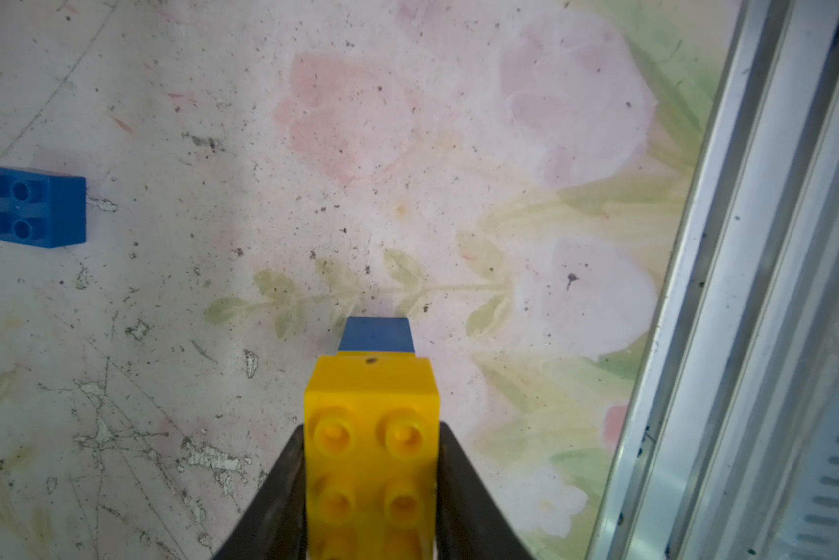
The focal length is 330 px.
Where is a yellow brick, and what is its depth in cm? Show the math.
Location: (370, 400)
Opposite edges: (305, 456), (437, 456)
Size in the image = 437 - 305 = 132 px
Physical size ≈ 3.0 cm
Distance = focal length * physical size / size in the image = 330 * 3.0 / 132 = 7.5 cm
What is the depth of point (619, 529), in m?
0.19
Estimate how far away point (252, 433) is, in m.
0.19
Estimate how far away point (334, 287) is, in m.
0.17
